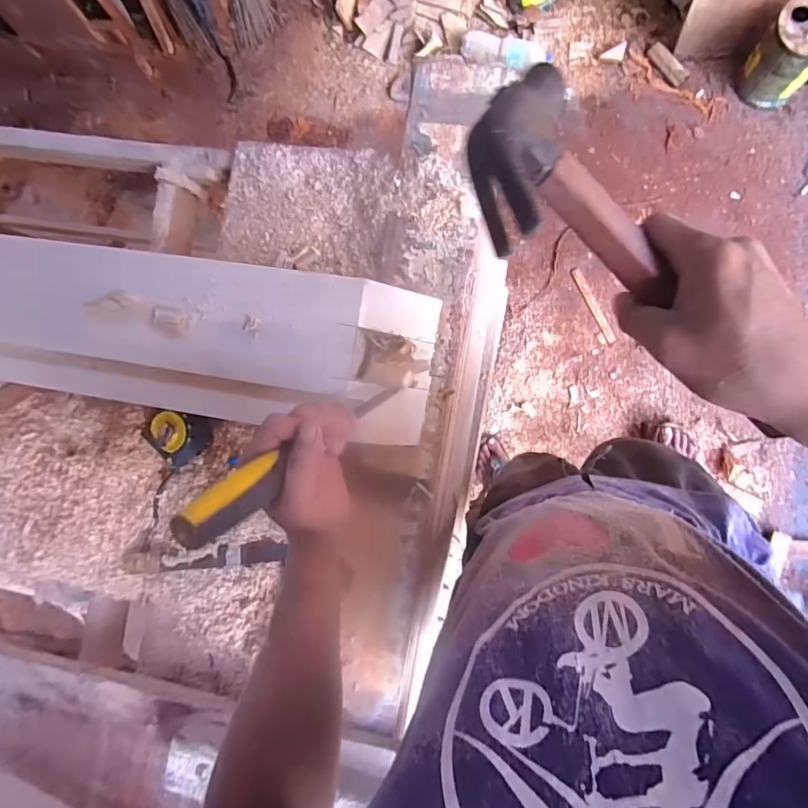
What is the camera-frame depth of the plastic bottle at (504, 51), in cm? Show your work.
Opposite edges: (461, 43), (548, 61)
Real span across the view ≈ 27.5 cm
Apparent span = √((548 − 461)² + (61 − 43)²) = 89 px
Focal length ≈ 430 px
Distance = focal length × real span / apparent span = 430 × 27.5 / 89 = 132.9 cm
